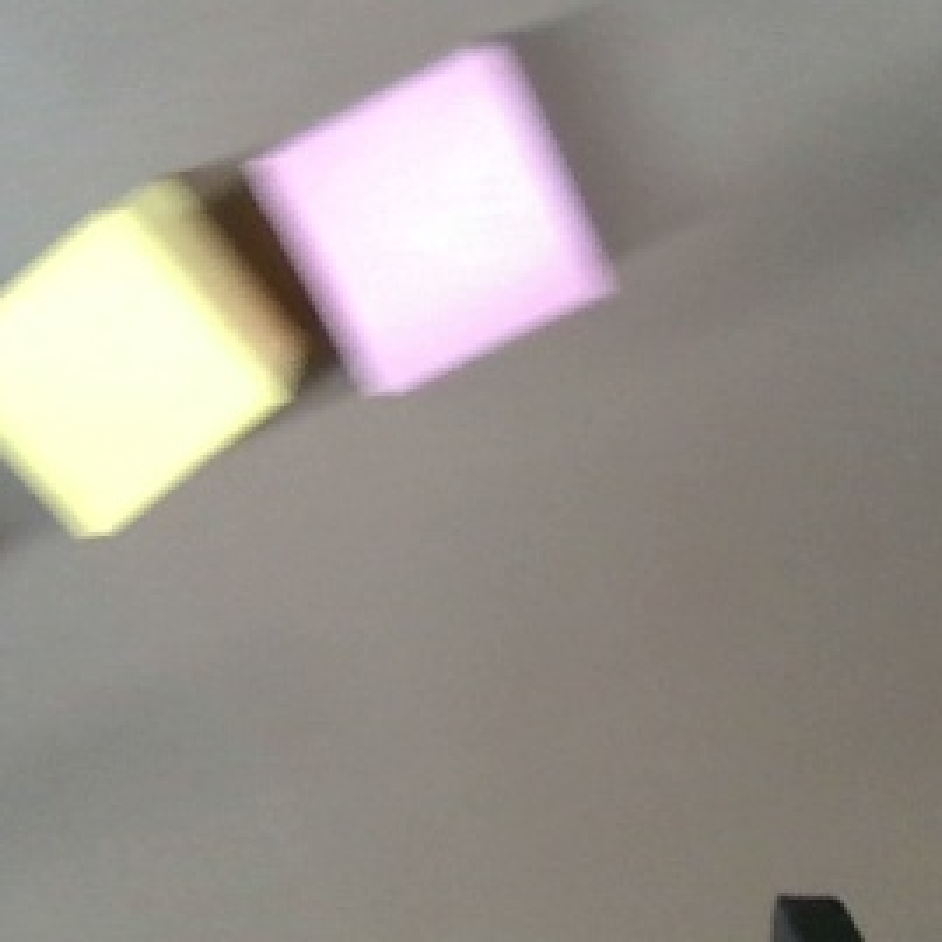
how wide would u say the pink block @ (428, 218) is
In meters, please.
0.066
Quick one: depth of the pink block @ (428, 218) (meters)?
0.316
